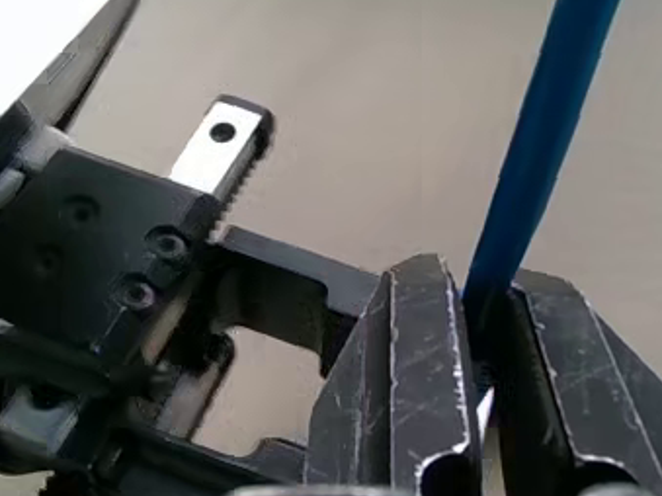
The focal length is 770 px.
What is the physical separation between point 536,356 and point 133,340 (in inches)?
2.41

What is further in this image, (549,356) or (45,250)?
(45,250)

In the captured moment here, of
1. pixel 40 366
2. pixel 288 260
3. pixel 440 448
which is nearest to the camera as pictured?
pixel 440 448

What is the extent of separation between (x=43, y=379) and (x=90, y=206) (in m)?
0.027

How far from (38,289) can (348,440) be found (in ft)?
0.207

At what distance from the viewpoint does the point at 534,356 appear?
0.246 ft

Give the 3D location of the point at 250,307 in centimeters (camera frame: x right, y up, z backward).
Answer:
(-1.4, -1.1, -14.2)

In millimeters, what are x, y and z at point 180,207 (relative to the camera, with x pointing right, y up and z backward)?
(-23, 6, -124)

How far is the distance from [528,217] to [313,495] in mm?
39

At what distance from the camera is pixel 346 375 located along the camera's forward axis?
7.4 centimetres

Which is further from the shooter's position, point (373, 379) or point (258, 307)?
point (258, 307)

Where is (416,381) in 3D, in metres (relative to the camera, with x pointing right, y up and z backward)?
(0.008, -0.012, -0.070)

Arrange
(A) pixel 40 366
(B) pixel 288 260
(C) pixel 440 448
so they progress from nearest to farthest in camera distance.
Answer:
(C) pixel 440 448 < (A) pixel 40 366 < (B) pixel 288 260

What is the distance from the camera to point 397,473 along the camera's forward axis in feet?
0.201

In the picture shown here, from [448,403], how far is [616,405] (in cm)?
1.6

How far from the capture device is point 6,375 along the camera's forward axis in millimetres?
112

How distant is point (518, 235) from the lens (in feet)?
0.264

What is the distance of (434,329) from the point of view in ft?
0.256

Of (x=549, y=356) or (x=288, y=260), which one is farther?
(x=288, y=260)

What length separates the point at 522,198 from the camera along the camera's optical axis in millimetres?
78

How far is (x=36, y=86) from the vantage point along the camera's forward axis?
8.9 cm

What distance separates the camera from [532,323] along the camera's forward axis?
8.0 centimetres

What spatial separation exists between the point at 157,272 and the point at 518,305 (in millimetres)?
59
